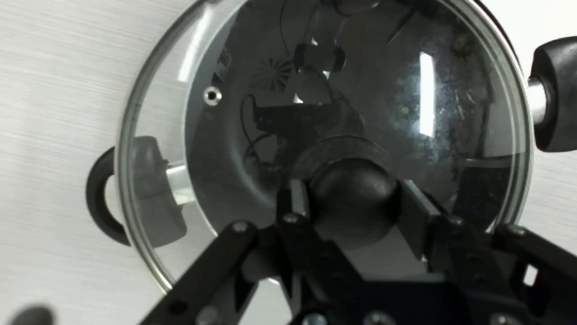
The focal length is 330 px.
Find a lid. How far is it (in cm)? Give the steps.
Position in the image: (275, 77)
Opposite edges: (117, 157), (524, 81)
Size in the image = sqrt((524 - 117)^2 + (157 - 81)^2) = 414 px
True size: about 24.8 cm
Depth = focal length * true size / size in the image = 330 * 24.8 / 414 = 19.8 cm
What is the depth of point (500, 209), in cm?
21.5
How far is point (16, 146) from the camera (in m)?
0.335
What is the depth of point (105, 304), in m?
0.385
